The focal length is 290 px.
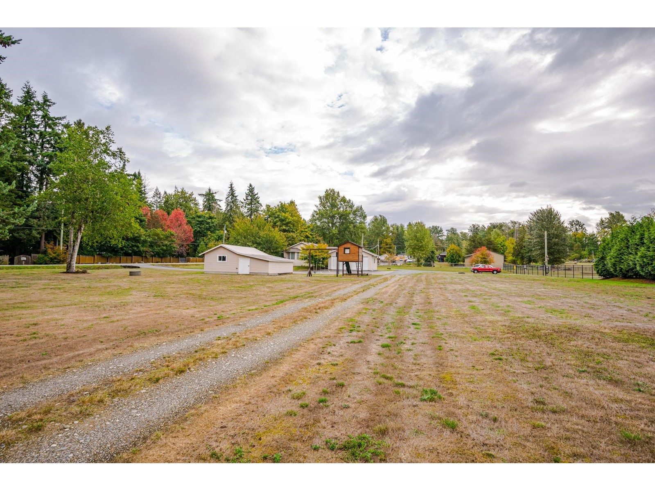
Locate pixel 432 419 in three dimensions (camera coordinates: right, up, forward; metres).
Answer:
(1.32, -2.18, 3.58)

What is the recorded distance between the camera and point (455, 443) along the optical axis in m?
3.09

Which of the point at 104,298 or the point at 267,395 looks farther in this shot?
the point at 104,298

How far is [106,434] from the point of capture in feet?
10.6

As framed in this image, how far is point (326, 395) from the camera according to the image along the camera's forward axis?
4.23 metres

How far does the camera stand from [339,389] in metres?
4.42

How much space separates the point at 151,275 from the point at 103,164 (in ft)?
37.9

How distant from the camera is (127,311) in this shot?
10086 mm

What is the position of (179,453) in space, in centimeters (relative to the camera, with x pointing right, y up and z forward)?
(-150, -212, 291)

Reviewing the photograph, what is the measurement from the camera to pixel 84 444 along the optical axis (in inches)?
121

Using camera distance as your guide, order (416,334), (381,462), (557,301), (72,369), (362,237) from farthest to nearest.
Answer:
1. (362,237)
2. (557,301)
3. (416,334)
4. (72,369)
5. (381,462)

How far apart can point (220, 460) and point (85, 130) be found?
34.4m

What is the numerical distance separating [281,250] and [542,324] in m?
35.6

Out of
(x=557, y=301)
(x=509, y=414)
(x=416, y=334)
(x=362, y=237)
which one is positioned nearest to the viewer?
(x=509, y=414)

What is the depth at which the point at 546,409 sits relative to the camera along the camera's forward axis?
3.79 meters

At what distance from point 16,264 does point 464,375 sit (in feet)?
155

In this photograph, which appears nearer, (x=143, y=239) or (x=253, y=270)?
(x=253, y=270)

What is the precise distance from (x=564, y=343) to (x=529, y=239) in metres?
51.1

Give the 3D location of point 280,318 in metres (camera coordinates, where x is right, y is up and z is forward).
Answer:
(-1.54, -2.39, 9.30)

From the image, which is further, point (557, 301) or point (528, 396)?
point (557, 301)

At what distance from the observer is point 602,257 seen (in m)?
24.1

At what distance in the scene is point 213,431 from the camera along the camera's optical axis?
3311 millimetres

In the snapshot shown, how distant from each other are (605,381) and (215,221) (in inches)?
2553
